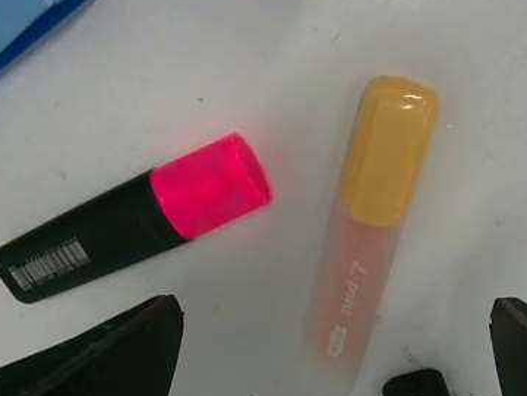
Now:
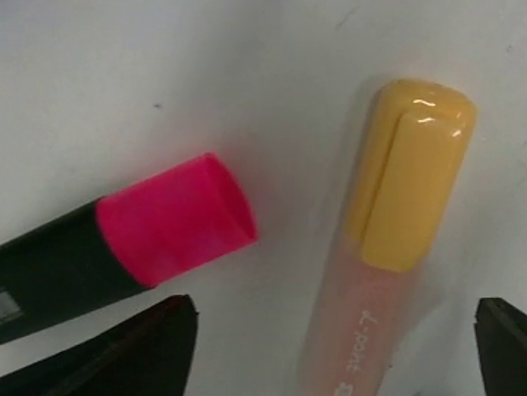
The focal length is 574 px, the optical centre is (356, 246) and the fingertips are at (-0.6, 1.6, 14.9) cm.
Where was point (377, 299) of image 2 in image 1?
[364, 252]
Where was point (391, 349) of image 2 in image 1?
[378, 300]
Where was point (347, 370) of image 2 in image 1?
[341, 314]
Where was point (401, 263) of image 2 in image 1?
[384, 219]
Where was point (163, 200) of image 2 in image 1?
[201, 167]
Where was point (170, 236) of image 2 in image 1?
[205, 198]
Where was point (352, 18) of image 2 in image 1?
[345, 32]
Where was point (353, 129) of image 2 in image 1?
[347, 117]
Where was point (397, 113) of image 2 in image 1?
[376, 99]
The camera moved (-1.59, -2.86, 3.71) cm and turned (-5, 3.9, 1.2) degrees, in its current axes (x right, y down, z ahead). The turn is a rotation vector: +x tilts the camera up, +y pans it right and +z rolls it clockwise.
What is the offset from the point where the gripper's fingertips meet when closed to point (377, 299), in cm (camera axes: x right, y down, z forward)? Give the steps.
Match in image 1: (364, 252)
Lens distortion: small
With the camera's turn undone = (364, 252) rotated by (5, -3.9, -1.2) degrees = (324, 202)
Parallax in y = 202 − 299 = -97 px
Pixels from centre = 202 − 246 = -44 px
Depth = (focal length × move down − pixels from centre × move ahead) / parallax = (574 × (-2.86) − (-44) × 3.71) / (-97) = (-1641.64 − (-163.24)) / (-97) = -1478.4 / (-97) = 15.2 cm
Right of the camera = (x − centre x) × depth / focal length = (377 − 356) × 15.2 / 574 = 0.6 cm
Down from the camera = (y − centre y) × depth / focal length = (299 − 246) × 15.2 / 574 = 1.4 cm
Offset = (right, down, depth) − fingertips = (0.6, 1.4, 15.2) − (-0.6, 1.6, 14.9) = (1.2, -0.2, 0.3) cm
Between the fingers? yes
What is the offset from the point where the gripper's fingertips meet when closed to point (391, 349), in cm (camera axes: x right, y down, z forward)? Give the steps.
Match in image 1: (378, 300)
Lens distortion: small
With the camera's turn undone = (378, 300) rotated by (5, -3.9, -1.2) degrees = (339, 250)
Parallax in y = 250 − 349 = -99 px
Pixels from centre = 250 − 246 = 4 px
Depth = (focal length × move down − pixels from centre × move ahead) / parallax = (574 × (-2.86) − 4 × 3.71) / (-99) = (-1641.64 − 14.84) / (-99) = -1656.48 / (-99) = 16.7 cm
Right of the camera = (x − centre x) × depth / focal length = (391 − 356) × 16.7 / 574 = 1.0 cm
Down from the camera = (y − centre y) × depth / focal length = (349 − 246) × 16.7 / 574 = 3.0 cm
Offset = (right, down, depth) − fingertips = (1.0, 3.0, 16.7) − (-0.6, 1.6, 14.9) = (1.6, 1.4, 1.8) cm
Between the fingers? no
